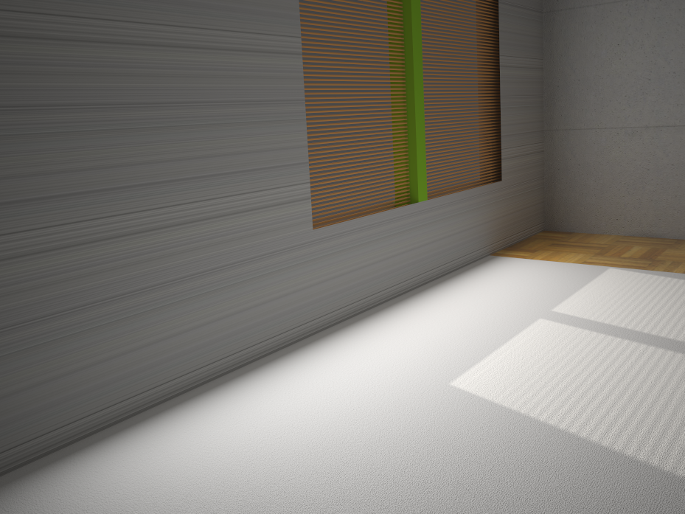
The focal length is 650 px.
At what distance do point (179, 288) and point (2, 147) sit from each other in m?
1.09

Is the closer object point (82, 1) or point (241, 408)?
point (82, 1)

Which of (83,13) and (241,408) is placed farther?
(241,408)

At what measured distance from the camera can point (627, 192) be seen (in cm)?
656

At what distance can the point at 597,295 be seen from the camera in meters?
4.68

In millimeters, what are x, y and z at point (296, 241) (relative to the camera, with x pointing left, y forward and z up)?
(277, 3946, 95)

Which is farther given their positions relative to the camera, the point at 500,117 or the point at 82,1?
the point at 500,117

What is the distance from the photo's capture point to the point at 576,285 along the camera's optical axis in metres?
4.95

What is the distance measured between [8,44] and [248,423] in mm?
1887

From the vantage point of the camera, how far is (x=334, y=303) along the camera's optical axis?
429 centimetres

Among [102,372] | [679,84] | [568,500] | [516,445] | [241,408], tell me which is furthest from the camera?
[679,84]

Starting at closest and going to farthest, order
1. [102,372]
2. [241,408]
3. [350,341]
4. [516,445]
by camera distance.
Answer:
[516,445] → [102,372] → [241,408] → [350,341]

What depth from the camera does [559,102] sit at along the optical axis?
6.78m

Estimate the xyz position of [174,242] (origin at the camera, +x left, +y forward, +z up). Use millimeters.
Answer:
(834, 3219, 74)

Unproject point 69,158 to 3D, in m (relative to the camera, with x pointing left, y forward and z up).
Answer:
(1.16, 2.74, 0.42)

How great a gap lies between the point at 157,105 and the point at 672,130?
5.13 metres

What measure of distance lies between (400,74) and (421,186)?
34.5 inches

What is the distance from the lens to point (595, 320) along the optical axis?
4152 millimetres

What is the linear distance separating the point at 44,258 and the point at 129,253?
0.41 m

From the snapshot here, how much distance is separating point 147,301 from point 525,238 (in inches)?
182

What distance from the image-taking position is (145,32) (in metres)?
2.97

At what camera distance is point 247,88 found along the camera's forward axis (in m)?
3.51

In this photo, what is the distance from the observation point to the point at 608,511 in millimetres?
2248
